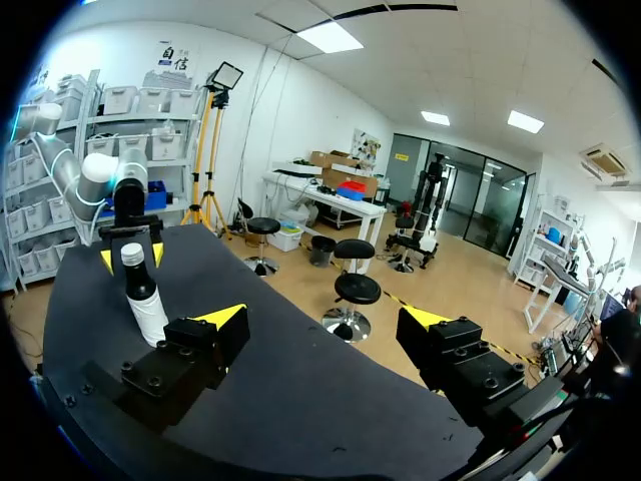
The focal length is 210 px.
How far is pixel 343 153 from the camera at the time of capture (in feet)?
12.04

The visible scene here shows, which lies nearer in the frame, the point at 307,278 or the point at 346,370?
the point at 346,370

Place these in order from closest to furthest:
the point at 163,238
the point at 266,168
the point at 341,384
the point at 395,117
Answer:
the point at 341,384 < the point at 163,238 < the point at 266,168 < the point at 395,117

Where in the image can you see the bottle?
[145,296]

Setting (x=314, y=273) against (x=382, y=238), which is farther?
(x=382, y=238)

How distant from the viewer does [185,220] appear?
5.478 ft

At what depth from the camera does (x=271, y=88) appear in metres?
2.26

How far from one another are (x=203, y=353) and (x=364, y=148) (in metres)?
4.90

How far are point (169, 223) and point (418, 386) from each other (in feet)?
7.84

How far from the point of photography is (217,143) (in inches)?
81.24

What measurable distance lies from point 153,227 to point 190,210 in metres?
1.60

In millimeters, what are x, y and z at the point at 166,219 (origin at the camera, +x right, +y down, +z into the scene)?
(-1655, -171, 1753)

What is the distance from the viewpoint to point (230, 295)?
46.1cm

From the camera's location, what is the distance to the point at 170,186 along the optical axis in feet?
5.93

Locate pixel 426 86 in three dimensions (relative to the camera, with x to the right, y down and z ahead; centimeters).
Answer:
(151.7, -224.3, 230.7)

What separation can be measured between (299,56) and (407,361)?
3.67m

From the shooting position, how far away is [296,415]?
0.733 feet

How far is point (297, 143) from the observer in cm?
302.4
